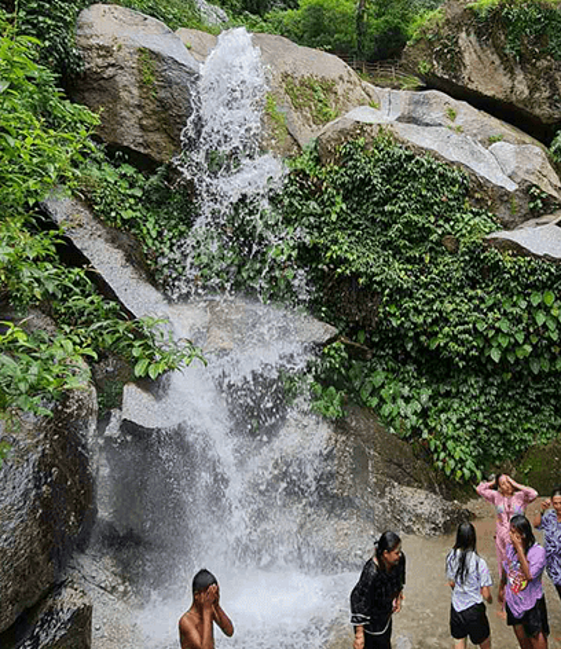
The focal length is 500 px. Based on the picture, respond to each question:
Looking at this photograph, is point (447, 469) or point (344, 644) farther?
point (447, 469)

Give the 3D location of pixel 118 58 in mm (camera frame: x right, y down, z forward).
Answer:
(-3039, -5141, 9782)

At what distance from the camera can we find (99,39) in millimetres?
9857

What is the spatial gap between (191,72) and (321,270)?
493 cm

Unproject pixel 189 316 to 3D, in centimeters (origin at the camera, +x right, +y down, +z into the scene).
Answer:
(-145, -17, 875)

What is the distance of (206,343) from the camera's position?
835 cm

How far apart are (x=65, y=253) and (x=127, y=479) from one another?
3743mm

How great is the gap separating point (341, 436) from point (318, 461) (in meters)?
0.54

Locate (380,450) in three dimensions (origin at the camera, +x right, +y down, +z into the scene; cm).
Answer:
(164, 197, 812)

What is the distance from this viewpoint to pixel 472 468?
792 cm

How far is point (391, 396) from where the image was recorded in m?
8.49

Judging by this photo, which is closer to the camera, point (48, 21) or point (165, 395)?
point (165, 395)

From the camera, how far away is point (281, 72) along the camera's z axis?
441 inches

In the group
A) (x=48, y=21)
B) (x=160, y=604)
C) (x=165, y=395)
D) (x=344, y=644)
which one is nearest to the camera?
(x=344, y=644)

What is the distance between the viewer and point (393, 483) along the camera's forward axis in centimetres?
787

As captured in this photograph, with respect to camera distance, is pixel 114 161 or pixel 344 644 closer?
pixel 344 644

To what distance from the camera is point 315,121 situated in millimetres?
10953

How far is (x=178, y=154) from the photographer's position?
10016mm

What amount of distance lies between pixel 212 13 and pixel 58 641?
19856 millimetres

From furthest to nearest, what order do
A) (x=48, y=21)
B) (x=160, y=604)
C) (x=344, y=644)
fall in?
(x=48, y=21), (x=160, y=604), (x=344, y=644)

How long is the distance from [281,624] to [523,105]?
12639 millimetres

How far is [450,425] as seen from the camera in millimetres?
8152

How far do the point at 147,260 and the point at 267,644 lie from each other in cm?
622
